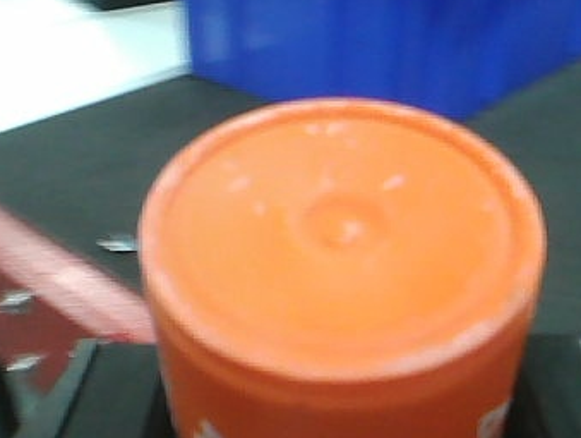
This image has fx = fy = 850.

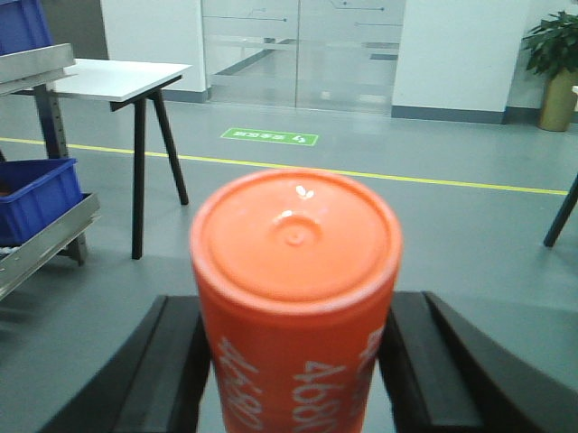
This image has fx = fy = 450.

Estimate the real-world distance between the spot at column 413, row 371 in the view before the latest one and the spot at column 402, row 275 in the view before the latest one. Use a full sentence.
The distance of the spot at column 413, row 371 in the view before the latest one from the spot at column 402, row 275 in the view before the latest one is about 0.010 m.

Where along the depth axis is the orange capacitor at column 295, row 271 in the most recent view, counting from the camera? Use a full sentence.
The orange capacitor at column 295, row 271 in the most recent view lies at roughly 0.082 m from the camera.

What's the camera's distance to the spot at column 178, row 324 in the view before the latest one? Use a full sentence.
The spot at column 178, row 324 in the view before the latest one lies at roughly 0.083 m from the camera.

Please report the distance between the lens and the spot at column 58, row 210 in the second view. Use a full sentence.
The depth of the spot at column 58, row 210 in the second view is 1.734 m.

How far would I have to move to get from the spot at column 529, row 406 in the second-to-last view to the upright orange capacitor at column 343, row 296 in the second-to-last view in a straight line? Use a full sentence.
The direct distance between the spot at column 529, row 406 in the second-to-last view and the upright orange capacitor at column 343, row 296 in the second-to-last view works out to 0.031 m.

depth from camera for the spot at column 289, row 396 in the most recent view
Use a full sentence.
The camera sees the spot at column 289, row 396 in the most recent view at a depth of 0.089 m.

